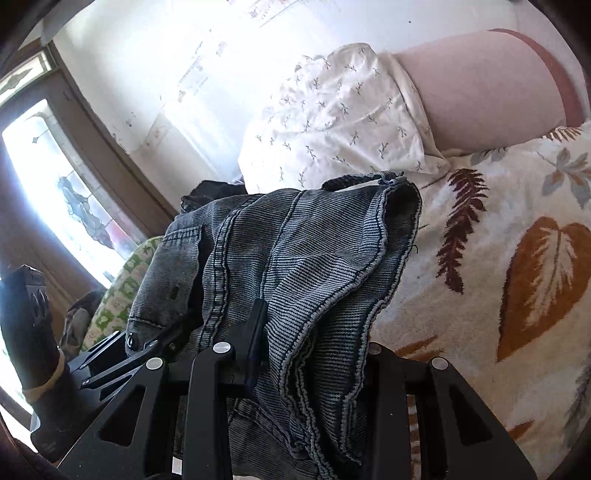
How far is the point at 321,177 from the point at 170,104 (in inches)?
34.59

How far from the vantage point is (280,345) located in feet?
0.26

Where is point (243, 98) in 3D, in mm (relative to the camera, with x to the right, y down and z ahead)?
(-178, -520, 662)

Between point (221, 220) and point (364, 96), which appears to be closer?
point (221, 220)

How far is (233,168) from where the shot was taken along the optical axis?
917mm

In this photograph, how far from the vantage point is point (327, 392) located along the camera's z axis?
0.07 m

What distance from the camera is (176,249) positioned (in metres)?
0.18

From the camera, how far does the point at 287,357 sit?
0.07 metres

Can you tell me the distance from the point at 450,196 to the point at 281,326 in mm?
287

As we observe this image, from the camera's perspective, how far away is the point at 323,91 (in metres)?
0.34

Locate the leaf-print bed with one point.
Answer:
(517,259)

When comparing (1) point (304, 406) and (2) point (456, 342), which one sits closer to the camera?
(1) point (304, 406)

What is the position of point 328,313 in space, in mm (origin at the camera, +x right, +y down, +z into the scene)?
(13, 26, 83)

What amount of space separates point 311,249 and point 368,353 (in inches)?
2.19

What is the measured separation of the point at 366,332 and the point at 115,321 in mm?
467

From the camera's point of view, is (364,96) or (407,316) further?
(364,96)

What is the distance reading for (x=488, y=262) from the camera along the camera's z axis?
0.526 ft

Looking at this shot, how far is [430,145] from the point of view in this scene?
11.17 inches
